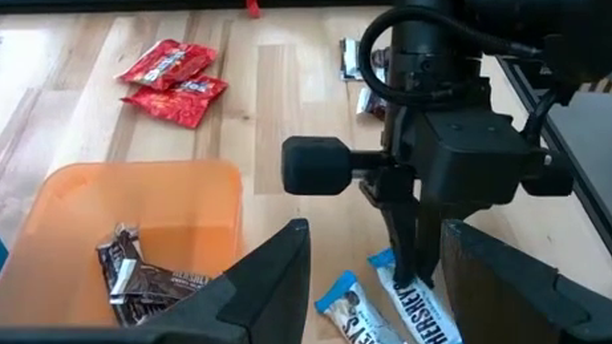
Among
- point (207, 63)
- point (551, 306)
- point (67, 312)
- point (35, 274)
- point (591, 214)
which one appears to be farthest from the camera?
point (207, 63)

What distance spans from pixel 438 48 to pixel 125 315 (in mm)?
253

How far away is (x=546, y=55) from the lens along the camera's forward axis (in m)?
0.190

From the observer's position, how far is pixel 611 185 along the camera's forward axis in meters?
1.371

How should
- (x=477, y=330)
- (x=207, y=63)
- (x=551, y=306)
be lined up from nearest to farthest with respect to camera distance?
(x=551, y=306), (x=477, y=330), (x=207, y=63)

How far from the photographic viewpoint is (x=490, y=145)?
0.208 metres

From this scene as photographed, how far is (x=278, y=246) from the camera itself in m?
0.088

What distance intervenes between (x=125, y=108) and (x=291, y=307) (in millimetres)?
402

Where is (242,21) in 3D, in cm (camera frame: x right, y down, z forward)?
(-7.8, -18.5, 53.3)

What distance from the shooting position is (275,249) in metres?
0.086

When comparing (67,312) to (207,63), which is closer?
(67,312)

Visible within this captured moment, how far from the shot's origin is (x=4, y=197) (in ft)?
1.198

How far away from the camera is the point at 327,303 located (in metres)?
0.290

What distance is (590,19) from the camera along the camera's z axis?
0.579 ft

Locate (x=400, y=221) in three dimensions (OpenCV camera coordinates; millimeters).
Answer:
(62, 32, 277)

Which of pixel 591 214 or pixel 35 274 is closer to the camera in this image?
pixel 35 274

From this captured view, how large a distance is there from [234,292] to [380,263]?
0.254 metres

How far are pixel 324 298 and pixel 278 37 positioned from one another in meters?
0.329

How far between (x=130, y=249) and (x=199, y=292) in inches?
10.47

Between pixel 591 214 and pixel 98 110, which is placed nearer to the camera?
pixel 591 214

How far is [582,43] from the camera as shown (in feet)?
0.601

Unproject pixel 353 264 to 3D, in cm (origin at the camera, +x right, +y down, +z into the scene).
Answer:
(3.6, 6.8, 31.7)

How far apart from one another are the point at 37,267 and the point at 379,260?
0.219 meters
